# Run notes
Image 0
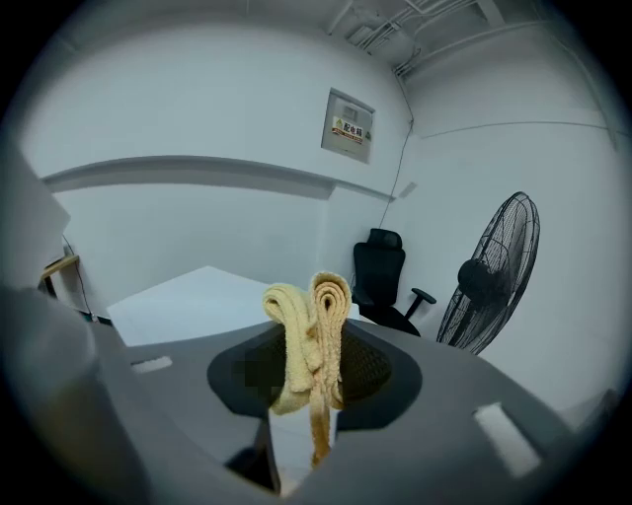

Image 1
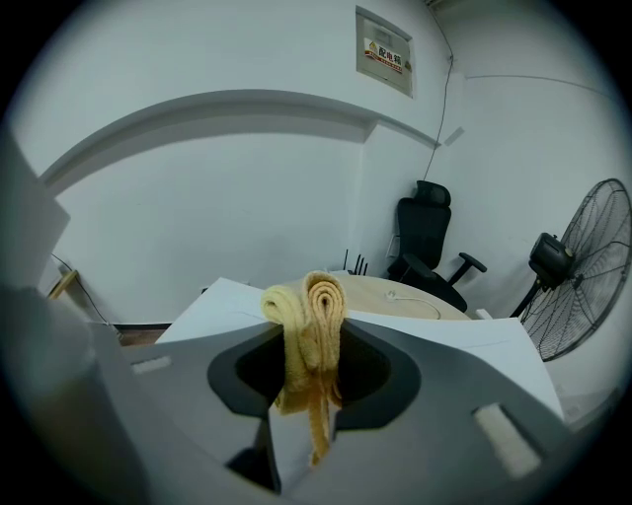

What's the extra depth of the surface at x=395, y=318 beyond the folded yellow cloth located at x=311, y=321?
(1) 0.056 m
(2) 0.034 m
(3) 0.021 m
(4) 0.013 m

(1) 0.056 m

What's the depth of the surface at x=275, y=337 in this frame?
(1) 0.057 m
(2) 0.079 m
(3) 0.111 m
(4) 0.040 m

(2) 0.079 m

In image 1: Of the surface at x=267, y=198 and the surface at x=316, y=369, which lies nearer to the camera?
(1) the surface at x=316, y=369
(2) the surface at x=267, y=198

(1) the surface at x=316, y=369

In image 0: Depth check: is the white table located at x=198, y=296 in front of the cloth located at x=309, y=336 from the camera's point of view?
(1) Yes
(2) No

(2) No

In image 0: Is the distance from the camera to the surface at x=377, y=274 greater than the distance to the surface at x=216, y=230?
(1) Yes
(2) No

(1) Yes

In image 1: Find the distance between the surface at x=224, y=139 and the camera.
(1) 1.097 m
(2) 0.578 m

(2) 0.578 m

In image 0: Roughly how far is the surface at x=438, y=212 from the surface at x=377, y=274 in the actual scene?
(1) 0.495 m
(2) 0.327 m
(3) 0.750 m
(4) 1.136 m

(3) 0.750 m

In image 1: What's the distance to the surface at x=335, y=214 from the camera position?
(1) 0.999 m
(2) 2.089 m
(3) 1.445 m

(1) 0.999 m

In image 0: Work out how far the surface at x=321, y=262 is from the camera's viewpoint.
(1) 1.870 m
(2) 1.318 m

(2) 1.318 m

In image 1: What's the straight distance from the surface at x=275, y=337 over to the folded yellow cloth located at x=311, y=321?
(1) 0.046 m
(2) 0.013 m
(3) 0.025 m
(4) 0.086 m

(3) 0.025 m

